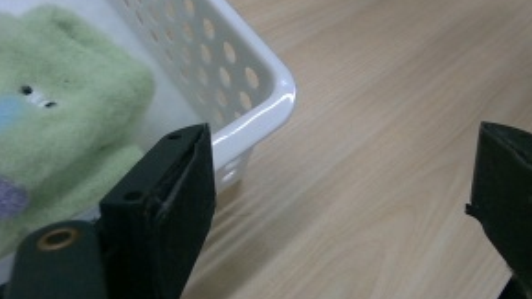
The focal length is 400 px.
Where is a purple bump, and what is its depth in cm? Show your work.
Pixel: (0, 197)
Endpoints: (1, 178), (1, 219)
Apparent span = 219 - 178 = 41 px
Physical span ≈ 1.5 cm
Depth = focal length × physical span / apparent span = 400 × 1.5 / 41 = 14.6 cm
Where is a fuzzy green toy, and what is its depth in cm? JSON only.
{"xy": [37, 103], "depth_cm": 16.0}
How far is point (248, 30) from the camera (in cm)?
15.4
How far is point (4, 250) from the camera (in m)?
0.144
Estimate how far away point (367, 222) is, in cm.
21.5
